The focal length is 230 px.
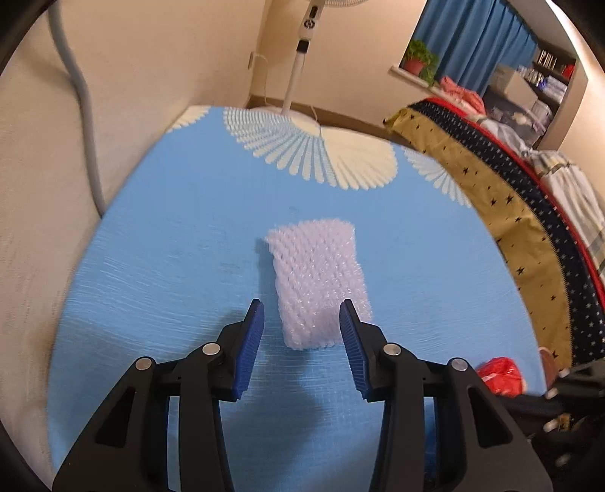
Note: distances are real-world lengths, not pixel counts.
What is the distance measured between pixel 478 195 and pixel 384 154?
0.406 metres

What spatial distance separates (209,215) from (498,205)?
64.1 cm

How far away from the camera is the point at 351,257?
157 millimetres

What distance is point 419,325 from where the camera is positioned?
0.511 feet

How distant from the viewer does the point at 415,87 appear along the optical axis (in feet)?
3.527

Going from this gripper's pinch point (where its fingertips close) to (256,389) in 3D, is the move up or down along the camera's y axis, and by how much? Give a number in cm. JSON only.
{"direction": "down", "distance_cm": 3.9}

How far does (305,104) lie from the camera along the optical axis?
1.160m

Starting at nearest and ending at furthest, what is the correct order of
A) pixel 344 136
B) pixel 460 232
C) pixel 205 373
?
pixel 205 373 → pixel 460 232 → pixel 344 136

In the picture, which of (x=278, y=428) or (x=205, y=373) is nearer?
(x=205, y=373)

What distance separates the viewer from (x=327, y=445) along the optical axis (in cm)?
9.0

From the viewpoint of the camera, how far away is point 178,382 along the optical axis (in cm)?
6.1

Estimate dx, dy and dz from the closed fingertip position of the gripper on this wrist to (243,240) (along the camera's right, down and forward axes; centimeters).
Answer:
(-4.1, -4.0, 2.9)

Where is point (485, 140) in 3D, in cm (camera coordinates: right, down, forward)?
(54.2, -31.8, 47.7)

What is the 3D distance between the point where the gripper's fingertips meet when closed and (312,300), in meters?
0.007

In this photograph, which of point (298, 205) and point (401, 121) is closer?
point (298, 205)

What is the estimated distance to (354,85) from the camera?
1.078m

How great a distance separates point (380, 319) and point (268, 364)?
0.083 meters

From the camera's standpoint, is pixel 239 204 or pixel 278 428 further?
pixel 239 204

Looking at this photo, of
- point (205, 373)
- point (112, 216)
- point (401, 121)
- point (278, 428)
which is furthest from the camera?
point (401, 121)

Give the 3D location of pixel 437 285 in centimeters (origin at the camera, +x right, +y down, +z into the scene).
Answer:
(12.3, 3.5, 18.7)

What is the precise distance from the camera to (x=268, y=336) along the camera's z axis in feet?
0.405

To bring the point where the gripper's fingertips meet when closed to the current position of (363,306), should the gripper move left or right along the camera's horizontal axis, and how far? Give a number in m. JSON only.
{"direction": "right", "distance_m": 0.038}

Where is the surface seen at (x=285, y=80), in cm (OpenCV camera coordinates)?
(-9.5, -91.4, 103.4)

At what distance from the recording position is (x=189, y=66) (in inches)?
8.66

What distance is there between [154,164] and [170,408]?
197 millimetres

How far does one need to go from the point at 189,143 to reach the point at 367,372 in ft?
0.834

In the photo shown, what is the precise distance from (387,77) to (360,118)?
331 mm
